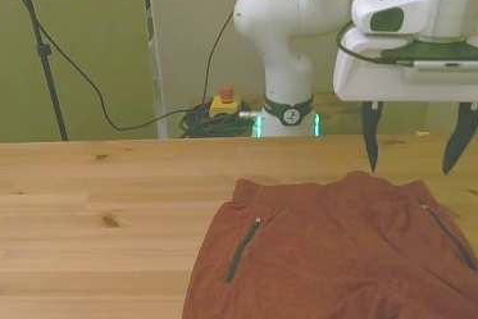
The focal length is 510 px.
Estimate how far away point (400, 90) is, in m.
0.552
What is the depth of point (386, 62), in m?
0.540
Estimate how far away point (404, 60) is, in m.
0.538
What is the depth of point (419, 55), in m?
0.533
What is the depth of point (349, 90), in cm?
55.9
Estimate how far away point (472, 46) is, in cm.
52.0
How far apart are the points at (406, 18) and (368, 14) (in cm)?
3.7
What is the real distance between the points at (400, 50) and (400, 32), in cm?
2.4
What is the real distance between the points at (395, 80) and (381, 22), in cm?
7.2
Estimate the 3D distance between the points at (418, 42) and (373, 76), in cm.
5.5
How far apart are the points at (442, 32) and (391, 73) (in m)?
0.068
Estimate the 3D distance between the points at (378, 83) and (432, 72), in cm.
5.5
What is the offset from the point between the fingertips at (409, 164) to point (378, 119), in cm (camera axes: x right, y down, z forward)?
-5.0, -5.0, -3.7
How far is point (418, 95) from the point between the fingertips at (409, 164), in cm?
9.9
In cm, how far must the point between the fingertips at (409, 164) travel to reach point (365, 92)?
12.1
